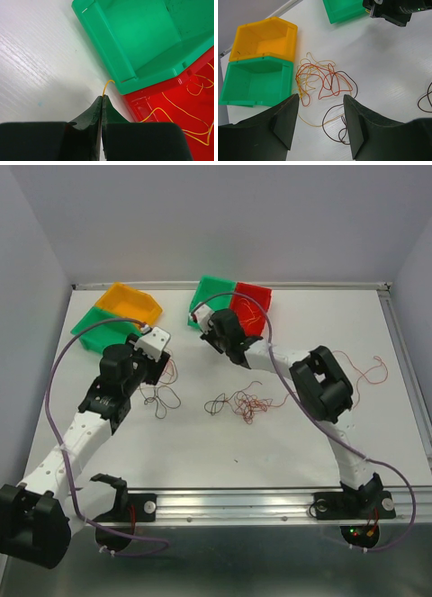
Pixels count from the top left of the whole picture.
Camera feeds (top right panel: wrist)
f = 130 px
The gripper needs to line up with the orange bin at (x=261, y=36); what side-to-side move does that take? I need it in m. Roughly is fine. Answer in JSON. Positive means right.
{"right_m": -0.21}
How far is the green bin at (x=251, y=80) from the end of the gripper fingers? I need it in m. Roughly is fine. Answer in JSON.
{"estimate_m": 0.36}
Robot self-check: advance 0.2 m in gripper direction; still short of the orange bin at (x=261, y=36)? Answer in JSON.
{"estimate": true}
